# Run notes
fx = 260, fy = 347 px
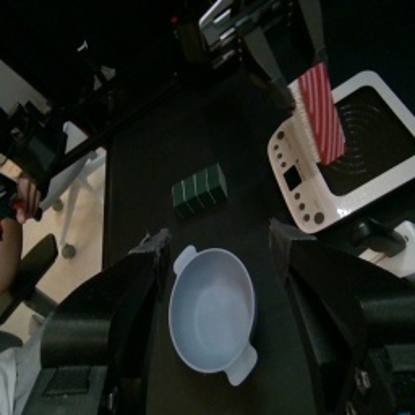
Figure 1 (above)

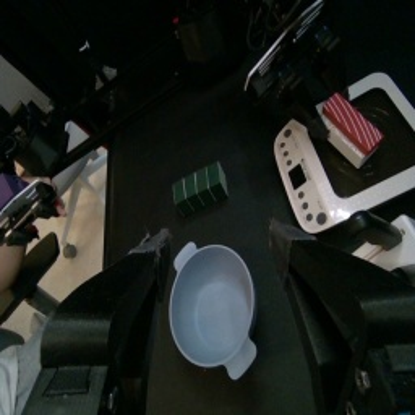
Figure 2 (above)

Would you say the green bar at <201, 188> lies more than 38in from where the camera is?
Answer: No
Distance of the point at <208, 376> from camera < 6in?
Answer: No
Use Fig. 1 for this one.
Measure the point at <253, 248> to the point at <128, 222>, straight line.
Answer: 11.1in
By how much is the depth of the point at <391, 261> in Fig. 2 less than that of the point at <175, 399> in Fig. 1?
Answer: 6.1in
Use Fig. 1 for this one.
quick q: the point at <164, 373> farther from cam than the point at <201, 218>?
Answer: No
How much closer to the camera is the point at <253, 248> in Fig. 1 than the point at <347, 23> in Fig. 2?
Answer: 4.9in
